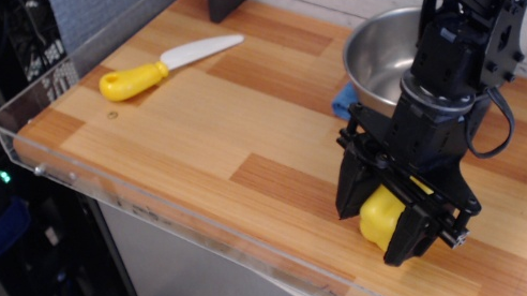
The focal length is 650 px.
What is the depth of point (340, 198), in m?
0.406
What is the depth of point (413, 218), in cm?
35.6
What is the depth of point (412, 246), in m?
0.364
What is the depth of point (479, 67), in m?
0.315
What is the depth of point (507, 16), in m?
0.297
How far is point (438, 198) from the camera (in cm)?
35.9
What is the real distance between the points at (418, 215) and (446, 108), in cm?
6.3
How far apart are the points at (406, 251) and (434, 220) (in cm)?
2.6
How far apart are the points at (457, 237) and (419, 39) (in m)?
0.108
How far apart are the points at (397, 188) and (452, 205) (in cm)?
4.2
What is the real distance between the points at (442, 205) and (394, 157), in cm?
3.7
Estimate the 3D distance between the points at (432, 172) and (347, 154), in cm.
5.6
